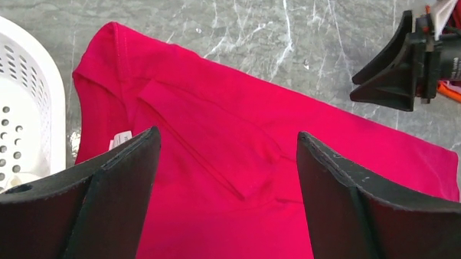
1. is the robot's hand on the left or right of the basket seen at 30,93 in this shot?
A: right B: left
A
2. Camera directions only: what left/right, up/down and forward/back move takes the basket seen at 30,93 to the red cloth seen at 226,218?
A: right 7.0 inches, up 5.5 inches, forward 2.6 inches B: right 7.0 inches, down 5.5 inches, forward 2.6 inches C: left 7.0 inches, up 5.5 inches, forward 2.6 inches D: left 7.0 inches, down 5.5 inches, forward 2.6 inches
B
